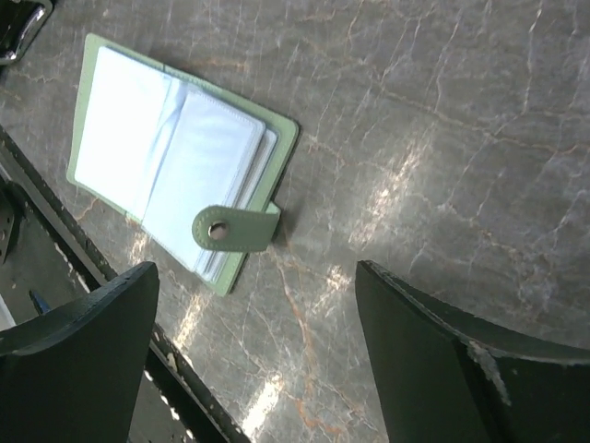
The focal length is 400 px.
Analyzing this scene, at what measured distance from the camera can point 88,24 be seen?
307 millimetres

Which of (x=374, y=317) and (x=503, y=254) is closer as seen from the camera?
(x=374, y=317)

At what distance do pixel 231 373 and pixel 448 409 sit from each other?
16.7cm

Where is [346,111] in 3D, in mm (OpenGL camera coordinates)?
(23, 50, -185)

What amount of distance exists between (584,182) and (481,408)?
10.6cm

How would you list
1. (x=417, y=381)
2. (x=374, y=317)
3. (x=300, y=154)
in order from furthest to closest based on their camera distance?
(x=300, y=154) > (x=374, y=317) > (x=417, y=381)

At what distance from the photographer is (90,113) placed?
0.807ft

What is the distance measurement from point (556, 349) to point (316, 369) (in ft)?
0.447

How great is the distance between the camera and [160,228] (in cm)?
23.9

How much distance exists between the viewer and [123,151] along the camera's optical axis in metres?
0.247

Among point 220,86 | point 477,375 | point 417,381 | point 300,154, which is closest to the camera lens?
point 477,375

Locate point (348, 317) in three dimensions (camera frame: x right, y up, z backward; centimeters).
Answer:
(2.4, -4.4, -18.5)

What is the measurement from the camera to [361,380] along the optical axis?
0.595ft

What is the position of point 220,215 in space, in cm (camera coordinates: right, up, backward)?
(-3.3, 0.3, -17.3)

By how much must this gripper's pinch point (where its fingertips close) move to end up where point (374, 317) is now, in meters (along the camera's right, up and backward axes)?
(0.039, -0.012, 0.022)

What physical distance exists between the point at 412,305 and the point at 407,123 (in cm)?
9.5

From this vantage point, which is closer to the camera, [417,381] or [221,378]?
[417,381]

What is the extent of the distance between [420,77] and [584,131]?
59 mm

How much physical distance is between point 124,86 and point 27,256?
0.235 m

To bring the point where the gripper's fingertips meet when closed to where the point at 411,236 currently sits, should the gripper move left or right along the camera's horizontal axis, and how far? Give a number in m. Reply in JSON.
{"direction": "right", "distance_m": 0.062}

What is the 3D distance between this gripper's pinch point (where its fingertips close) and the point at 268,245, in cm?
6.0

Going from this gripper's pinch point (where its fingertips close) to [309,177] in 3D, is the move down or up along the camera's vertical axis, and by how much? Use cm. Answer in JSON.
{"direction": "up", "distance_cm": 3.9}

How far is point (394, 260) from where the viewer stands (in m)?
0.173

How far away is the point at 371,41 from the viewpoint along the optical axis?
0.584 ft

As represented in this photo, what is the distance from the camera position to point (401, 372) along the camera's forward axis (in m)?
0.104

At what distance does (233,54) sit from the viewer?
0.727ft
